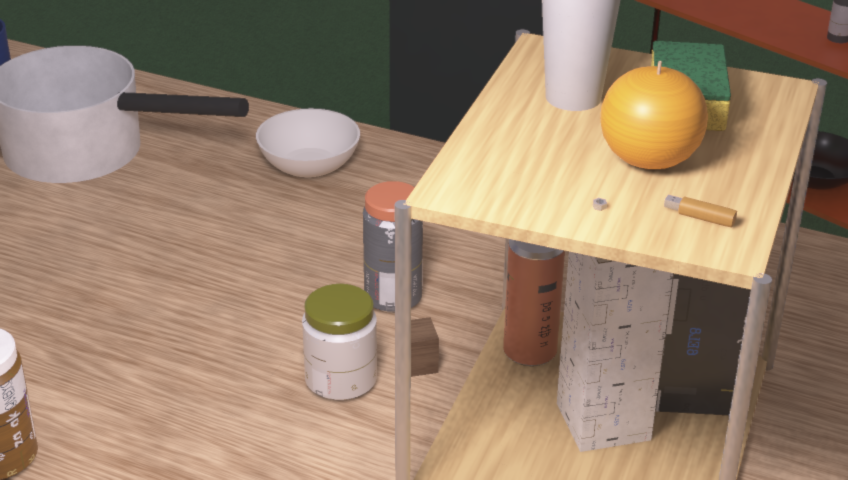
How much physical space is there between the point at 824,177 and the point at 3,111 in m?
1.727

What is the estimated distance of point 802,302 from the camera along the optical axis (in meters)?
1.506

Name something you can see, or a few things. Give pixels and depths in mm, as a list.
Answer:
- plug (702,210): 1052 mm

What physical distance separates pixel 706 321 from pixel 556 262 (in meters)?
0.148

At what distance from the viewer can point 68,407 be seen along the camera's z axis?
1357 millimetres

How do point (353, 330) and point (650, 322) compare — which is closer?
point (650, 322)

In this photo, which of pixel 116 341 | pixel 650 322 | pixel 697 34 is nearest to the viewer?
pixel 650 322

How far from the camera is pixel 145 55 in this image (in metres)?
3.904

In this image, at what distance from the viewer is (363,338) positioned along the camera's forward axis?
133.1cm

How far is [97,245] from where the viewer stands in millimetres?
1580

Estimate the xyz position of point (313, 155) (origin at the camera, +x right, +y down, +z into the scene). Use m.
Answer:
(-0.134, -0.102, 1.736)

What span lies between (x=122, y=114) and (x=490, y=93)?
2.045 feet

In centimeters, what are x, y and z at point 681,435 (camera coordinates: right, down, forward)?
(23.6, 17.9, 131.7)

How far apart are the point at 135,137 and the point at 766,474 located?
2.816ft

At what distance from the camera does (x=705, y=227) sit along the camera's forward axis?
3.448ft

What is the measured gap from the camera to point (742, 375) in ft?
3.415

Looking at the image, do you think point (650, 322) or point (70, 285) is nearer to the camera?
point (650, 322)

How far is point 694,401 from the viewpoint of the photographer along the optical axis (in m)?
1.332
